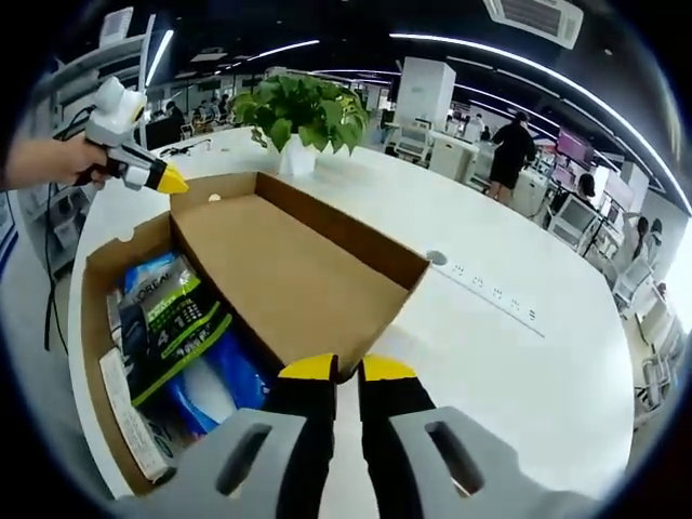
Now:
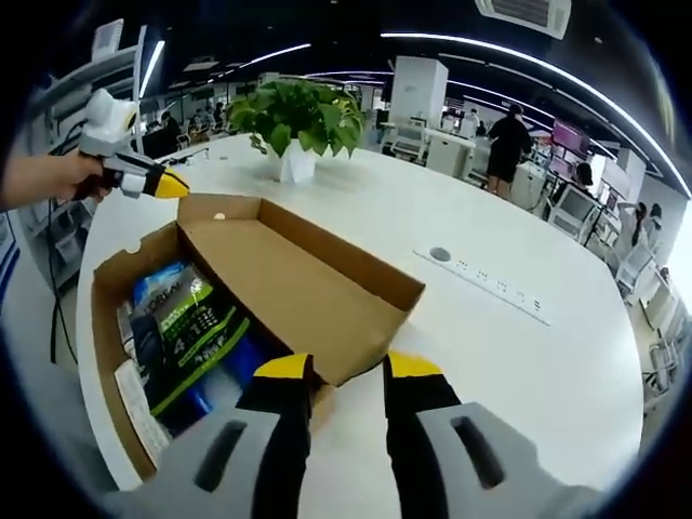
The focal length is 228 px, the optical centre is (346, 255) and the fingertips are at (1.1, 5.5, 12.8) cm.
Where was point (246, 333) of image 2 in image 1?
[228, 329]
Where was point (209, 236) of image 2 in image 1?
[200, 222]
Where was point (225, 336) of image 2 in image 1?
[207, 331]
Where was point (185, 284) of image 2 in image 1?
[174, 276]
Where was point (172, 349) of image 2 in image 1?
[156, 341]
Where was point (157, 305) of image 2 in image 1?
[145, 295]
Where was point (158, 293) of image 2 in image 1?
[147, 283]
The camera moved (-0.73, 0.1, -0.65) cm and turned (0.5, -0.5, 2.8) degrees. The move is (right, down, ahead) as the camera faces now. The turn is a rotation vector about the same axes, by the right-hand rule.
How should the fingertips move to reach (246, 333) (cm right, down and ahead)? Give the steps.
In image 1: (228, 329)
Lens distortion: too large to triangulate
Depth by eye: about 15.1 cm
Right of the camera: about -7.4 cm
Down from the camera: about 5.8 cm
Offset = (right, down, depth) - fingertips = (-7.4, 5.8, 15.1) - (1.1, 5.5, 12.8) = (-8.5, 0.3, 2.3) cm
Between the fingers? no
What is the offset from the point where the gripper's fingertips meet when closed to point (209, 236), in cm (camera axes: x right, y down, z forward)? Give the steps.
In image 1: (200, 222)
Lens distortion: too large to triangulate
Depth by eye: about 24.9 cm
Right of the camera: about -17.2 cm
Down from the camera: about -2.4 cm
Offset = (right, down, depth) - fingertips = (-17.2, -2.4, 24.9) - (1.1, 5.5, 12.8) = (-18.3, -7.9, 12.1) cm
Between the fingers? no
